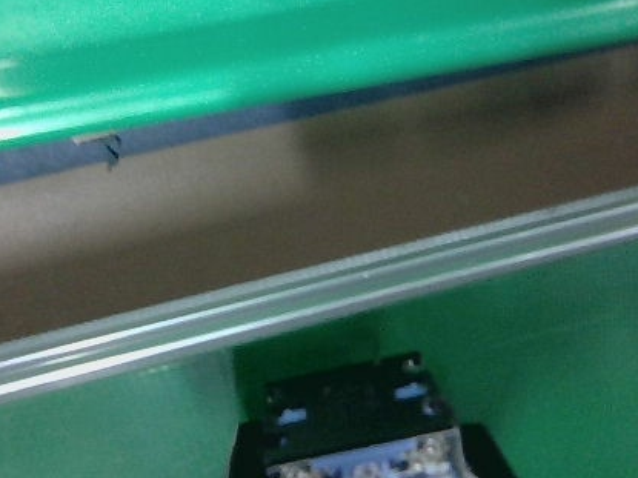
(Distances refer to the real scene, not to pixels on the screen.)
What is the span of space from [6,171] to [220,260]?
0.216 feet

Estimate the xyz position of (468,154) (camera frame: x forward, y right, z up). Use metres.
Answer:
(0.214, 0.045, 0.025)

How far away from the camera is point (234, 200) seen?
21.1cm

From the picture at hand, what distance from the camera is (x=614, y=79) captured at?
0.211 metres

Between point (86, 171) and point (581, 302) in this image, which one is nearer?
point (581, 302)

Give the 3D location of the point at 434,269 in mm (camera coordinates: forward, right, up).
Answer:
(155, 25, -7)

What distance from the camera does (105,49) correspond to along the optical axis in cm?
18.9

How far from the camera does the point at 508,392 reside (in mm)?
187

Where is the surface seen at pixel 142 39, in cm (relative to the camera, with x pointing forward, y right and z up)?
(19.1, -4.8, 5.4)

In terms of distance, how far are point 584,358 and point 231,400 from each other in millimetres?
90

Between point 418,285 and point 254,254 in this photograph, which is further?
point 254,254

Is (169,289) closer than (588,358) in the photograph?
No

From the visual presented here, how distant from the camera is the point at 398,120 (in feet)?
0.683

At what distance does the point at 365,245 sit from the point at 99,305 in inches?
3.25

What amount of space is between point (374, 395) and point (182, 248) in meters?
0.077

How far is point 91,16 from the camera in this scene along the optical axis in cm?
18.9

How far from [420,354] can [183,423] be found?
0.061 m

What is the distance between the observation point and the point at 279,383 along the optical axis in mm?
179

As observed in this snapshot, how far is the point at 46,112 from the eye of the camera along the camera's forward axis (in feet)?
0.567

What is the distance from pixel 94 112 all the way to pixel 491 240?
0.327 feet

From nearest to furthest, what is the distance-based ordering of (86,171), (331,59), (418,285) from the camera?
(418,285) → (331,59) → (86,171)

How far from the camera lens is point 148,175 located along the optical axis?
0.675ft

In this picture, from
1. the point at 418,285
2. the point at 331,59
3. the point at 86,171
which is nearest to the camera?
the point at 418,285
